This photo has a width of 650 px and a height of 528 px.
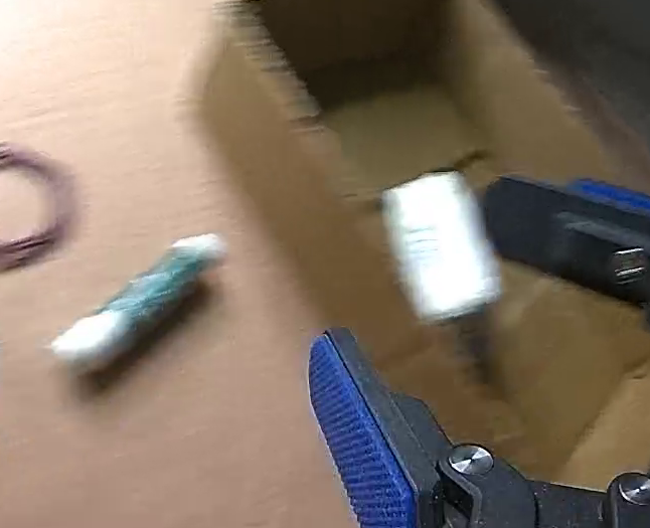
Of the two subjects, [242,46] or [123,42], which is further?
[123,42]

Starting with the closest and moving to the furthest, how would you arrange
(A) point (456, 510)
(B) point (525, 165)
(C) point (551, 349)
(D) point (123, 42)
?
(A) point (456, 510) → (D) point (123, 42) → (C) point (551, 349) → (B) point (525, 165)

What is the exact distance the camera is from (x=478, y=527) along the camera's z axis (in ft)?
0.24

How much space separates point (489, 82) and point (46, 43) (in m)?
0.24

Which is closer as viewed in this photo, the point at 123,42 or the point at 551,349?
the point at 123,42

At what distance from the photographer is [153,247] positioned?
0.24m

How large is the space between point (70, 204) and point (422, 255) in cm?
13.8

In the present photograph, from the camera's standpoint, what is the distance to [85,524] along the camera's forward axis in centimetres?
18.7

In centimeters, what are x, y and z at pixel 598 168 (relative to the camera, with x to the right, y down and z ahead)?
(15.3, -4.5, 31.6)

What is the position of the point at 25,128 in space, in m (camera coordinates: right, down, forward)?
(-0.126, -0.057, 0.237)

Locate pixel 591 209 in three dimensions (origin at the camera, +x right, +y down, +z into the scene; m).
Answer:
(0.056, -0.009, 0.120)

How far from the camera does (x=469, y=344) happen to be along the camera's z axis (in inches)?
11.51

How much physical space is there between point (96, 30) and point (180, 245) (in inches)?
5.09

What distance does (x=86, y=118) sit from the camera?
253mm

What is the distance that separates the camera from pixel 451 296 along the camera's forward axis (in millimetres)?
210

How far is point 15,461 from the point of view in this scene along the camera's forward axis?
0.18m

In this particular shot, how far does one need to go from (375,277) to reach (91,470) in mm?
120

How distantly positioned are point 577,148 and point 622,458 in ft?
0.53

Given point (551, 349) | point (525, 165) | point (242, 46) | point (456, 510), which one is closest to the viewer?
point (456, 510)

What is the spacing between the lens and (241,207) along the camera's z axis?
10.66 inches

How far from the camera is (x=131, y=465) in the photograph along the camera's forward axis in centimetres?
20.3

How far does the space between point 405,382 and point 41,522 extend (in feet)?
0.45

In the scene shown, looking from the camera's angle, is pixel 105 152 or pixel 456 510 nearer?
pixel 456 510
